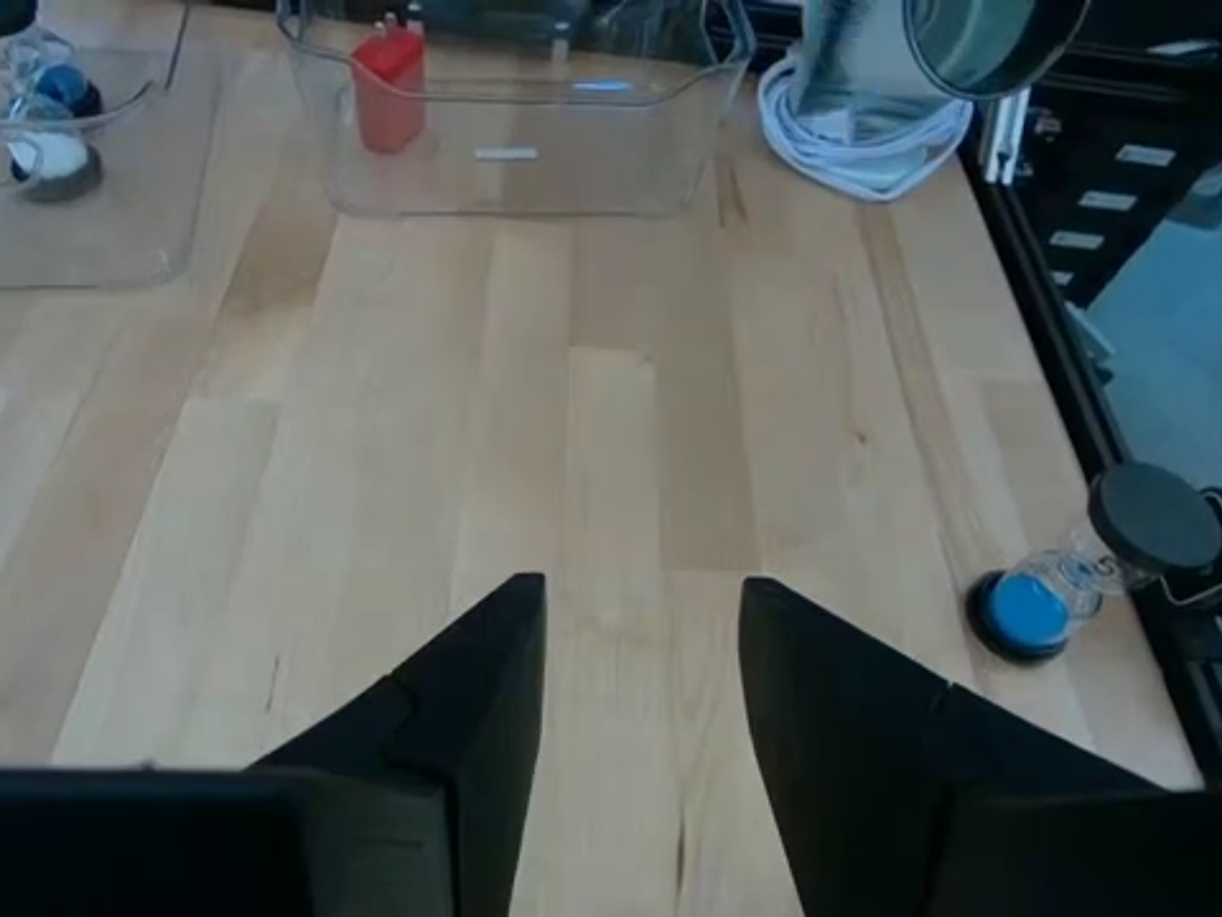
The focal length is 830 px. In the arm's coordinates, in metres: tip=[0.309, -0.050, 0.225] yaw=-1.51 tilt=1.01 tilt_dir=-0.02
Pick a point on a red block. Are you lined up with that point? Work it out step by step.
Red block: at (388, 92)
Spot straight below the gripper: (508, 913)
Gap right in the picture ≈ -0.084 m
Gap up in the picture ≈ 0.358 m
Picture right, in the arm's axes = (cos(yaw), sin(yaw)) = (cos(-1.51), sin(-1.51)) = (0.061, -0.998)
Picture up, in the arm's axes = (-sin(yaw), cos(yaw)) = (0.998, 0.061)
Move = gap right · picture right + gap up · picture up = -0.084 · (0.061, -0.998) + 0.358 · (0.998, 0.061) = (0.352, 0.106) m
Target = tip + move = (0.309, -0.050) + (0.352, 0.106) = (0.661, 0.056) m
Distance to move = √(0.352² + 0.106²) = 0.368 m
Lined up (within 0.02 m)? 0.368 ≥ 0.02, so no
